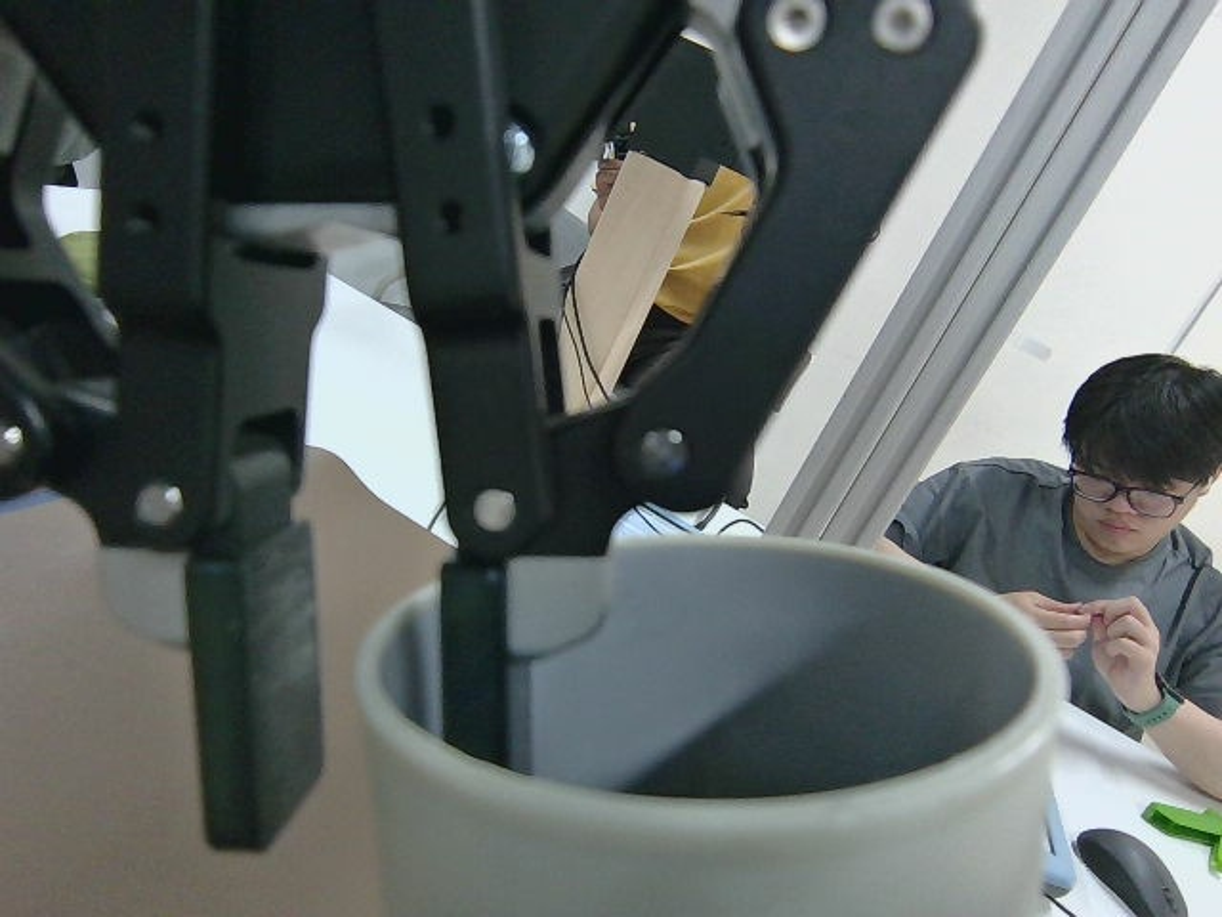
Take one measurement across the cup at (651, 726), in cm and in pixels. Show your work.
Actual size ≈ 7.6 cm
Opposite edges: (367, 726), (1054, 726)
Size in the image = 1054 − 367 = 687 px
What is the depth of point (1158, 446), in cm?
114.0
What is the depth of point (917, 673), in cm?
12.9
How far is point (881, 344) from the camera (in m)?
0.497
